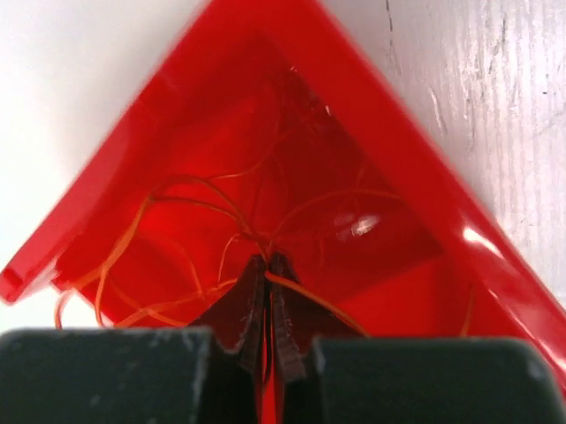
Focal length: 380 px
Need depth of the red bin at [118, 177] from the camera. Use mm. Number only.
112
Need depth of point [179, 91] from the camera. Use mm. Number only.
99
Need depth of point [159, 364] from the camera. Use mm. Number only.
31
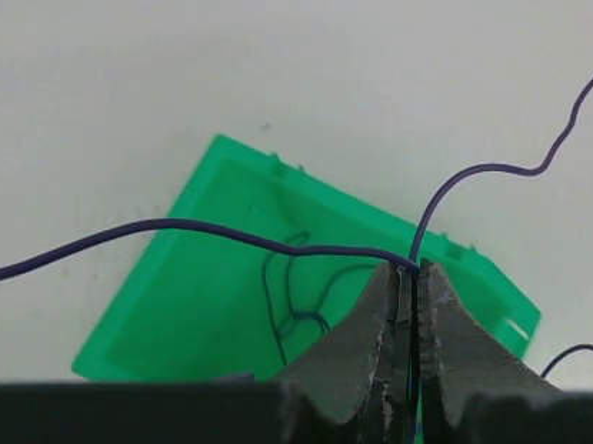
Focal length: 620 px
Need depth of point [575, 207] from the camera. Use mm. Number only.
354
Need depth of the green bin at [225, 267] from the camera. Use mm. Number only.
337
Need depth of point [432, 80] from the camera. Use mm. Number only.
388
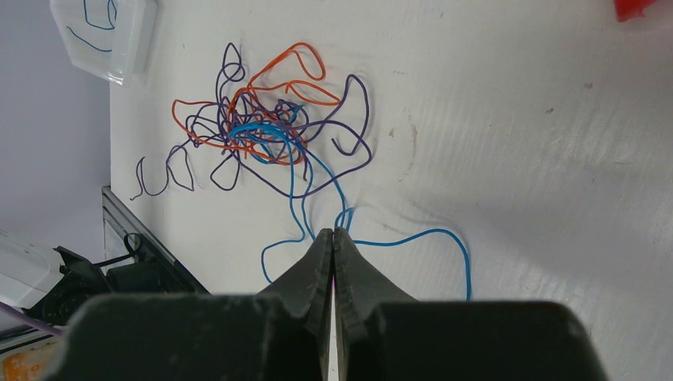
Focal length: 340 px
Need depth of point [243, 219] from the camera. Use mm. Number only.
340
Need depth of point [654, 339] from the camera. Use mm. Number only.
138
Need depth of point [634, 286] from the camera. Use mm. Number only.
140
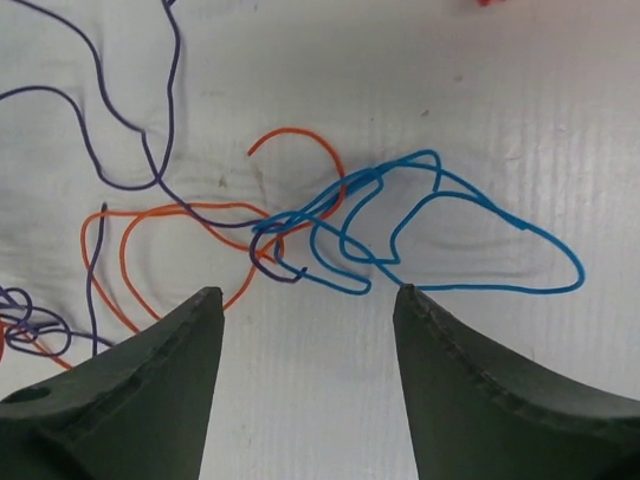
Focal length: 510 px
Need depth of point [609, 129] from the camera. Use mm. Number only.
180
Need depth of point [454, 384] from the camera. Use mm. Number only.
88
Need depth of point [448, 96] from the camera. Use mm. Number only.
190
